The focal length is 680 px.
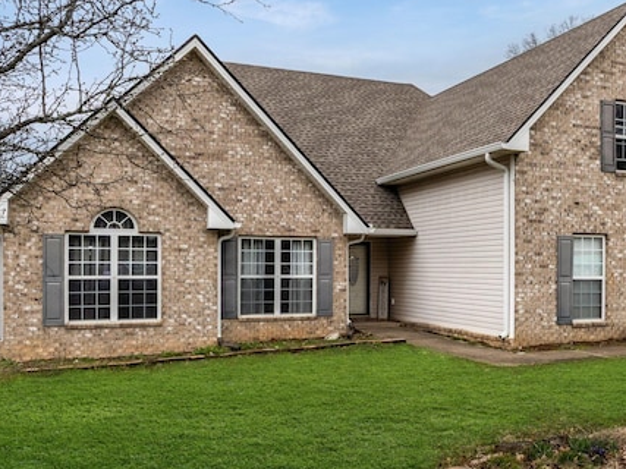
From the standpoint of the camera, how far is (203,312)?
524 inches

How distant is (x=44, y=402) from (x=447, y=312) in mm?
9441

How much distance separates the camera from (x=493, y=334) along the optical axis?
13931mm

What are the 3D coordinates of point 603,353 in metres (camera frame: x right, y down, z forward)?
(5.63, 2.32, 12.76)

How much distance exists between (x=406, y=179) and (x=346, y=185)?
1.68m

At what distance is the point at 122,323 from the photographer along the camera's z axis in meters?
12.7

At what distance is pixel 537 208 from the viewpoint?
13.8 meters

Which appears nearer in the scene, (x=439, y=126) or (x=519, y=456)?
(x=519, y=456)

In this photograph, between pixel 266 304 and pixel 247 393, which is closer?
pixel 247 393

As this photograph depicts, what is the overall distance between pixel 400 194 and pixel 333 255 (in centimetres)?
415

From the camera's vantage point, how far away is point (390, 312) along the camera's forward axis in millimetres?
18734

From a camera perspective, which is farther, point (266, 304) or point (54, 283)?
point (266, 304)

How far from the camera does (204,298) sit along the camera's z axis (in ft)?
43.7

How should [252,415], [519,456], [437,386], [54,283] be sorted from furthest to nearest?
[54,283] → [437,386] → [252,415] → [519,456]

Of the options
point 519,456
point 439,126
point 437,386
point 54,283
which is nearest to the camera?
point 519,456

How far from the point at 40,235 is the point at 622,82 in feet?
40.5

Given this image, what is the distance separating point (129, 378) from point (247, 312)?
13.5ft

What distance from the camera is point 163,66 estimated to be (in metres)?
3.81

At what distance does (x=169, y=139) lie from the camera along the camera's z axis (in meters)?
14.3

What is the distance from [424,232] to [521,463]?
1136 cm

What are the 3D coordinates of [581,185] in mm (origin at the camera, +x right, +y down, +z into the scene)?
(5791, -1065, 14273)

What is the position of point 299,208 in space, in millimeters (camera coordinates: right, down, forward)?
(-270, -551, 14686)

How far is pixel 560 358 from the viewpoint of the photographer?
481 inches
